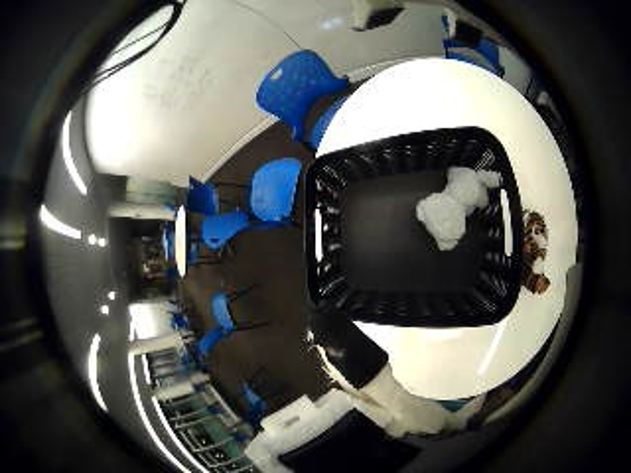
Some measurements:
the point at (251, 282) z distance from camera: 76.3in
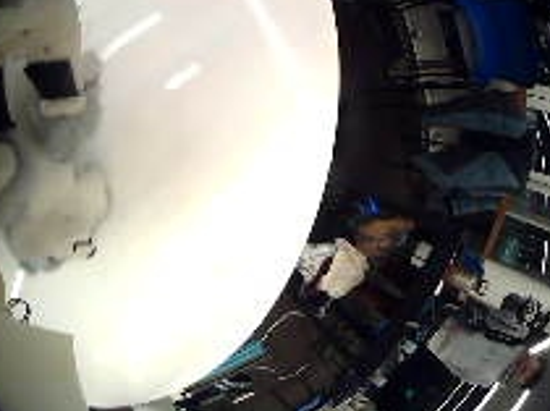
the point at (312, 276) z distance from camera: 44.8in
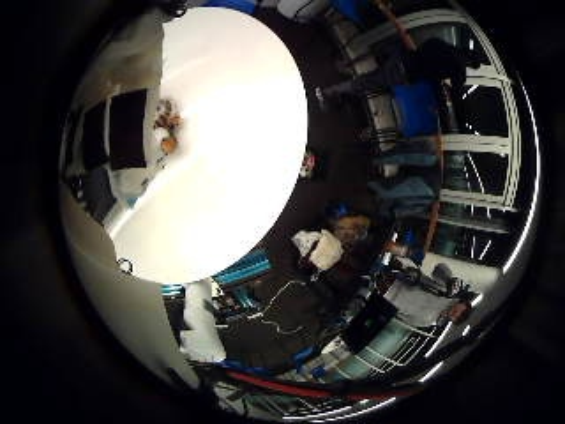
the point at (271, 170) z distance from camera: 16.0in
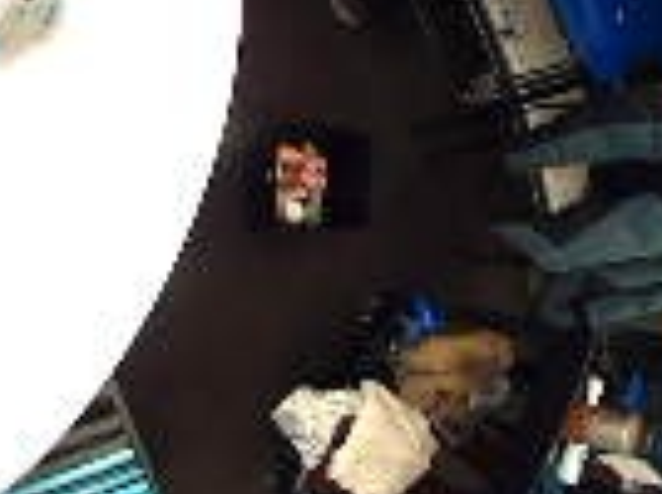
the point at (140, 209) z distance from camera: 11.9in
